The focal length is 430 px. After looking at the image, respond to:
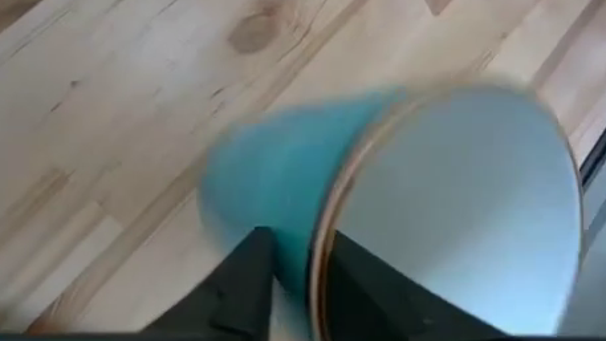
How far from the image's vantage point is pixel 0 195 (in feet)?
0.50

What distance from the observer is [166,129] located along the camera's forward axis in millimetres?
186

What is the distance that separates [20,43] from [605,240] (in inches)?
105.27

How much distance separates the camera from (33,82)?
157 millimetres

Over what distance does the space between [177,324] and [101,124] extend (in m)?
0.14

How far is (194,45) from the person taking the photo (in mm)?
190

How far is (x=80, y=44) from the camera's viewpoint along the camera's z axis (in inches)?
6.48

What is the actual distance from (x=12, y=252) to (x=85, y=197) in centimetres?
3.4

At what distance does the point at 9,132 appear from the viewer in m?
0.15

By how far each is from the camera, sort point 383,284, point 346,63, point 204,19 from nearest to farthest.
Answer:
1. point 383,284
2. point 204,19
3. point 346,63

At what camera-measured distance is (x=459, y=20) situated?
0.923ft

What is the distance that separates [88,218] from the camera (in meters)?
0.17

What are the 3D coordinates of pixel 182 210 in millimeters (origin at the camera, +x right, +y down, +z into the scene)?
(-56, 18, 193)

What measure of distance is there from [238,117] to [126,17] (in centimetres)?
6.5

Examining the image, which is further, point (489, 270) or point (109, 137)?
point (109, 137)

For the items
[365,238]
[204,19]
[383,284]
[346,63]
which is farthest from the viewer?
[346,63]

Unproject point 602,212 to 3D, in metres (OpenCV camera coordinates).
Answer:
(1.461, 0.209, 2.230)

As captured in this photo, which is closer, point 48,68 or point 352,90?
point 48,68

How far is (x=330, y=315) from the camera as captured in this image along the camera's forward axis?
9.1 cm

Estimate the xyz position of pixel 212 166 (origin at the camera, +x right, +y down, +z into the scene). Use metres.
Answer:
(-0.042, -0.002, 0.197)

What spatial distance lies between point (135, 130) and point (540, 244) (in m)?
0.15

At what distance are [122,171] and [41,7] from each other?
0.07 metres

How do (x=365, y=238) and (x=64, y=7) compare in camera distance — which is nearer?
(x=365, y=238)
